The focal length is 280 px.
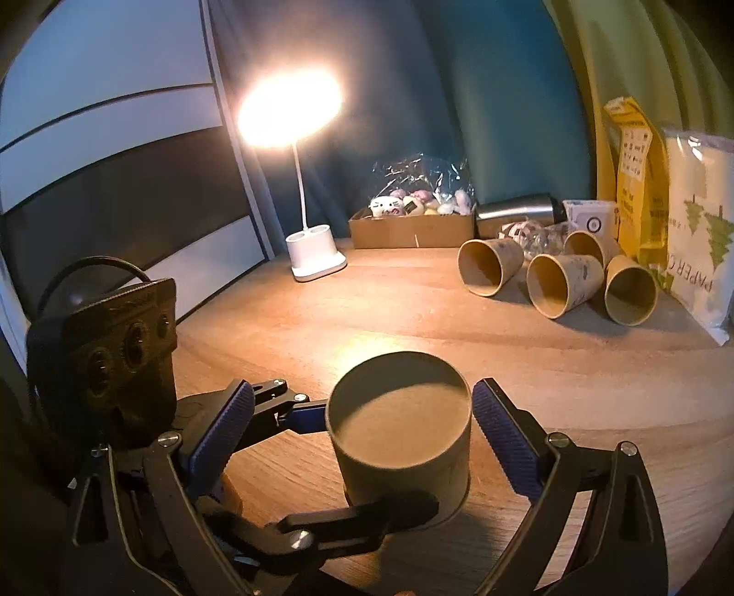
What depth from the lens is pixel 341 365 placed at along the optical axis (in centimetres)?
29.6

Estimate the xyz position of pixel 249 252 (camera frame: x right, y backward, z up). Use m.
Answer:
(-0.282, -0.658, 0.121)

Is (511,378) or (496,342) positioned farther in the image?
(496,342)

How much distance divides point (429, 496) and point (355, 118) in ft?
2.17

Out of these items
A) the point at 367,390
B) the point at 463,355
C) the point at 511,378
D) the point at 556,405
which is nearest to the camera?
the point at 367,390

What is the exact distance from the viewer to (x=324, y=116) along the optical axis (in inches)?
15.85

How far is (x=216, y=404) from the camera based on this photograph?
0.09 meters

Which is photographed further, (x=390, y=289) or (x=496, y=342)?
(x=390, y=289)

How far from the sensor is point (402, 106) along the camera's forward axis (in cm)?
49.3

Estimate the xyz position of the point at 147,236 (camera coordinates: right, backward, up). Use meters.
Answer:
(-0.414, -0.415, 0.124)

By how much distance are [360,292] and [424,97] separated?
0.44 m

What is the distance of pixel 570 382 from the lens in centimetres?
19.3

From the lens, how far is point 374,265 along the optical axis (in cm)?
51.7

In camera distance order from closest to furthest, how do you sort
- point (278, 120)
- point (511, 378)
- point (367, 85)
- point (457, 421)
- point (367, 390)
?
point (457, 421)
point (367, 390)
point (511, 378)
point (278, 120)
point (367, 85)

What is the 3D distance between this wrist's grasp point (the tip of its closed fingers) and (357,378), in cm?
2.1

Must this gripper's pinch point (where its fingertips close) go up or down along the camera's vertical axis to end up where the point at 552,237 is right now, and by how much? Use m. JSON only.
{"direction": "up", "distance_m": 0.127}

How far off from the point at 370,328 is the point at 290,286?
9.21 inches

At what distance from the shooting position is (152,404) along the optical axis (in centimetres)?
9.9

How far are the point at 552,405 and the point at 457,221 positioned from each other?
0.38 meters

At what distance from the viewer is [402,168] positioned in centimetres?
55.0

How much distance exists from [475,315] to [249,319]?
1.132ft

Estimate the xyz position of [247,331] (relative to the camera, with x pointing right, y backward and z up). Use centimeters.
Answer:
(-17.8, -40.6, -4.7)

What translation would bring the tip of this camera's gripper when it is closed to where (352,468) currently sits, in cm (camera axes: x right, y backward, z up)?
(-0.5, 4.4, -2.2)

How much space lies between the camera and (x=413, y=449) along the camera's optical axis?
80mm

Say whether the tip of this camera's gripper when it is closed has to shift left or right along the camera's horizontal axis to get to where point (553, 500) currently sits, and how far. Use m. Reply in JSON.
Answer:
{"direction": "right", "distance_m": 0.044}

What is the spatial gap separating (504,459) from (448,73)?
584 mm
